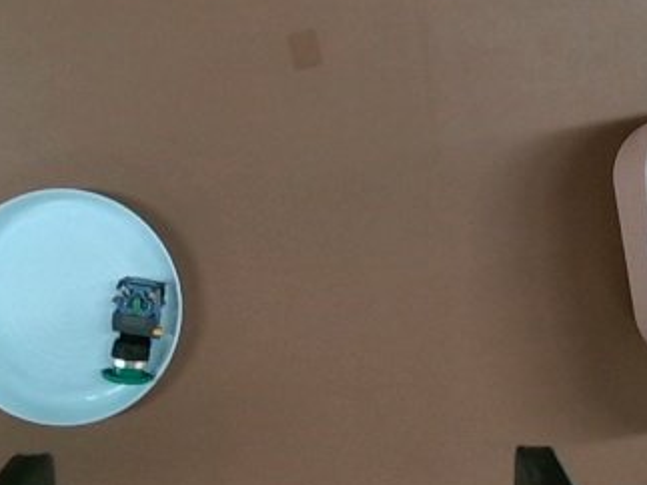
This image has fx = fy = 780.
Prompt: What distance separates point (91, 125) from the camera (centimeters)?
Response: Roughly 61.3 cm from the viewpoint.

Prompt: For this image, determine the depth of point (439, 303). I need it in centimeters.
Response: Around 63.3 cm.

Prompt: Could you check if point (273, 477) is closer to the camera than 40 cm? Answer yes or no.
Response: no

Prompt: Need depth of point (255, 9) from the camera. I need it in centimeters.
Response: It's roughly 60.4 cm from the lens.

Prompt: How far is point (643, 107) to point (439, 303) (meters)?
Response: I'd say 0.230 m.

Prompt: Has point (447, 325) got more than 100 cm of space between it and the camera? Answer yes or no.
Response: no

